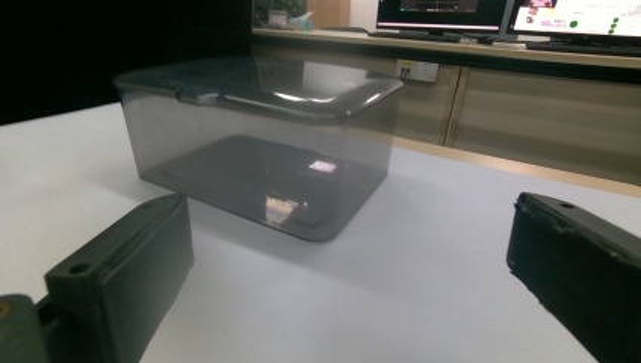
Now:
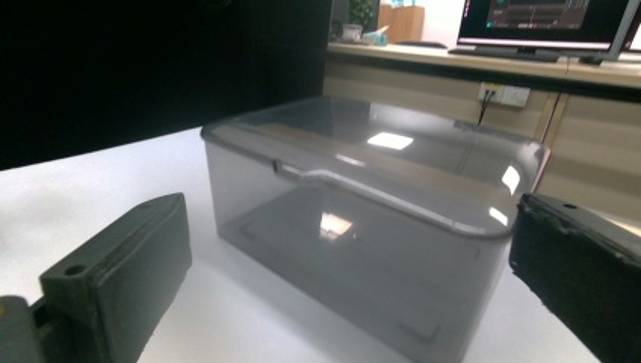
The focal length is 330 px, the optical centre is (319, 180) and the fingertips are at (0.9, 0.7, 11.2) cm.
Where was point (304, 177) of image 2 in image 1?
[202, 101]
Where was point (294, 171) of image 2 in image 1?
[193, 98]
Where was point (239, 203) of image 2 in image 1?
[159, 149]
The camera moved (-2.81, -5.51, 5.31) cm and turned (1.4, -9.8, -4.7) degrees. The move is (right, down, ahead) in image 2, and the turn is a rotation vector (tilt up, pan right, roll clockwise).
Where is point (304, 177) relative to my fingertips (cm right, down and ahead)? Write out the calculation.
Same point in image 1: (202, 101)
Lens distortion: small
With the camera's turn undone = (202, 101) rotated by (-1.4, 9.8, 4.7) degrees = (269, 106)
Disparity in y = 106 - 177 = -71 px
Pixels from centre = 106 - 180 = -74 px
Depth = (focal length * move down - pixels from centre * move ahead) / disparity = (330 * (-5.51) - (-74) * 5.31) / (-71) = (-1818.3 - (-392.94)) / (-71) = -1425.36 / (-71) = 20.1 cm
Right of the camera = (x - centre x) * depth / focal length = (304 - 319) * 20.1 / 330 = -0.9 cm
Down from the camera = (y - centre y) * depth / focal length = (177 - 180) * 20.1 / 330 = -0.2 cm
From the fingertips = (right, down, depth) - fingertips = (-0.9, -0.2, 20.1) - (0.9, 0.7, 11.2) = (-1.8, -0.9, 8.9) cm
Would closing now pinch that exact spot? no
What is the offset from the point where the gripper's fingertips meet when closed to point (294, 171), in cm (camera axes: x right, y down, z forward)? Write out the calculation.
Same point in image 1: (193, 98)
Lens distortion: small
With the camera's turn undone = (193, 98) rotated by (-1.4, 9.8, 4.7) degrees = (261, 103)
Disparity in y = 103 - 171 = -68 px
Pixels from centre = 103 - 180 = -77 px
Depth = (focal length * move down - pixels from centre * move ahead) / disparity = (330 * (-5.51) - (-77) * 5.31) / (-68) = (-1818.3 - (-408.87)) / (-68) = -1409.43 / (-68) = 20.7 cm
Right of the camera = (x - centre x) * depth / focal length = (294 - 319) * 20.7 / 330 = -1.6 cm
Down from the camera = (y - centre y) * depth / focal length = (171 - 180) * 20.7 / 330 = -0.6 cm
From the fingertips = (right, down, depth) - fingertips = (-1.6, -0.6, 20.7) - (0.9, 0.7, 11.2) = (-2.5, -1.3, 9.5) cm
Would closing now pinch that exact spot? no
